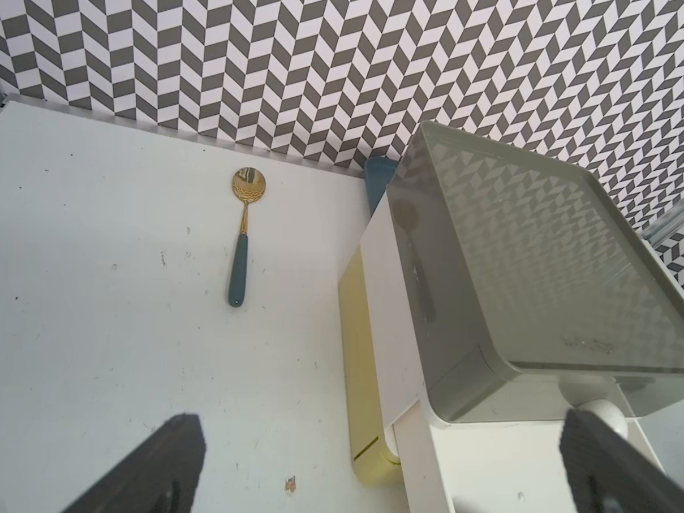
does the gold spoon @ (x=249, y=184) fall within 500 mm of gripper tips Yes.
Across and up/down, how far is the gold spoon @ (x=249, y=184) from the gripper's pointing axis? Left 144 mm, down 107 mm.
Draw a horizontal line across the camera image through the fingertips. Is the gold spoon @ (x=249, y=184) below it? No.
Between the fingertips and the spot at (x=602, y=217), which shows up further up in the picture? The spot at (x=602, y=217).
